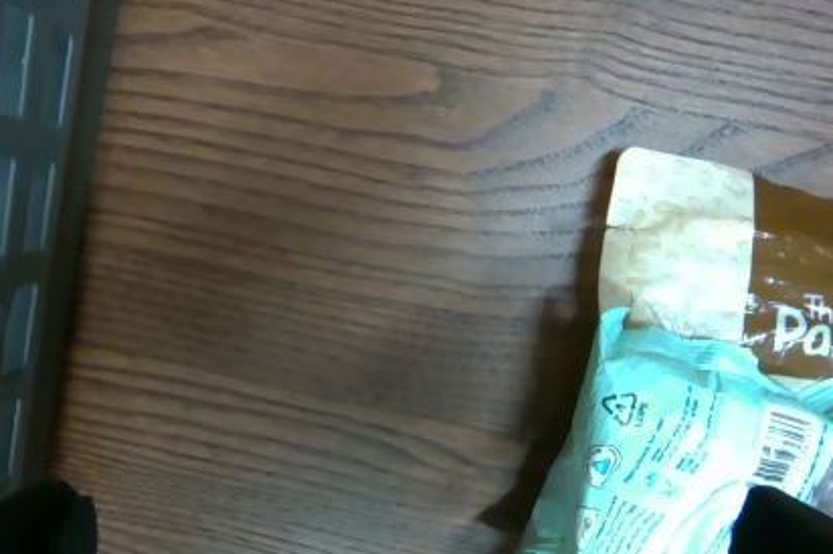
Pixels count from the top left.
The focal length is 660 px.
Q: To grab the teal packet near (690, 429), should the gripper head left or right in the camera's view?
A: Right
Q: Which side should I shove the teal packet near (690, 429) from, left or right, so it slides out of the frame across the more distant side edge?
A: Right
